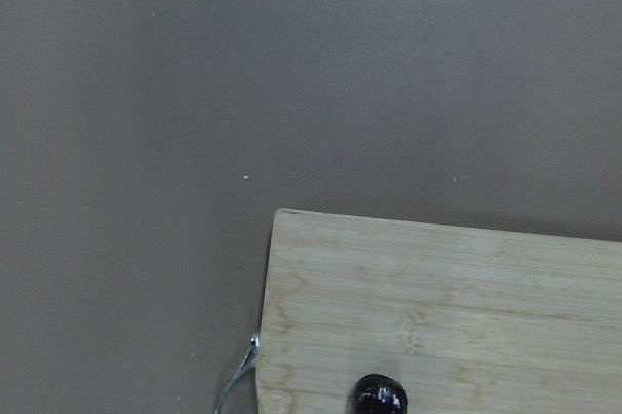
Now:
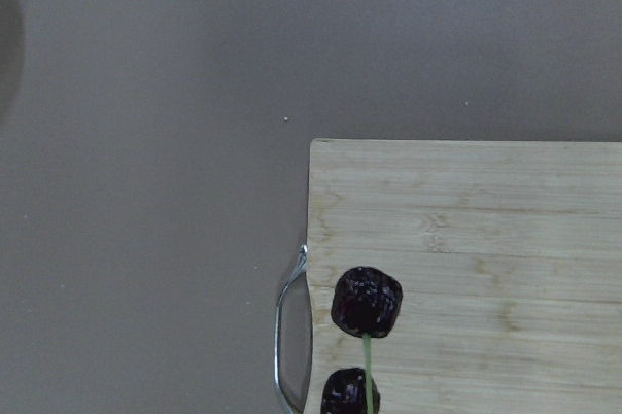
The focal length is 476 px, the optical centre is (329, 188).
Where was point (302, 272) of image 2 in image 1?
[250, 369]
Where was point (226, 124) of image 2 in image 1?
[170, 176]
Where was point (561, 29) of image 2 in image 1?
[560, 108]
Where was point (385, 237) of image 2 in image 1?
[355, 334]
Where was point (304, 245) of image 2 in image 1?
[256, 337]
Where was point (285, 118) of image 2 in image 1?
[244, 177]
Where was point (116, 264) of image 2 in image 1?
[13, 340]
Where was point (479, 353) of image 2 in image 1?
out of view
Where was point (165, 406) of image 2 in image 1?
out of view
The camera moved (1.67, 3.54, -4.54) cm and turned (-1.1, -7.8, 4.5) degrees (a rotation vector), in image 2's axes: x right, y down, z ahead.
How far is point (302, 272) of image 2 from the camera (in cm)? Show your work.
In image 1: (250, 369)
Lens distortion: small
Without the rotation = (250, 369) rotated by (1.1, 7.8, -4.5) degrees = (330, 360)
Disparity in y = 360 - 272 = 88 px
Pixels from centre = 360 - 188 = 172 px
Depth = (focal length * move down - pixels from centre * move ahead) / disparity = (476 * 3.54 - 172 * (-4.54)) / 88 = (1685.04 - (-780.88)) / 88 = 2465.92 / 88 = 28.0 cm
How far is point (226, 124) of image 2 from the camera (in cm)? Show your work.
In image 1: (170, 176)
Lens distortion: small
Without the rotation = (170, 176) rotated by (1.1, 7.8, -4.5) degrees = (238, 177)
Disparity in y = 177 - 124 = 53 px
Pixels from centre = 177 - 188 = -11 px
Depth = (focal length * move down - pixels from centre * move ahead) / disparity = (476 * 3.54 - (-11) * (-4.54)) / 53 = (1685.04 - 49.94) / 53 = 1635.1 / 53 = 30.9 cm
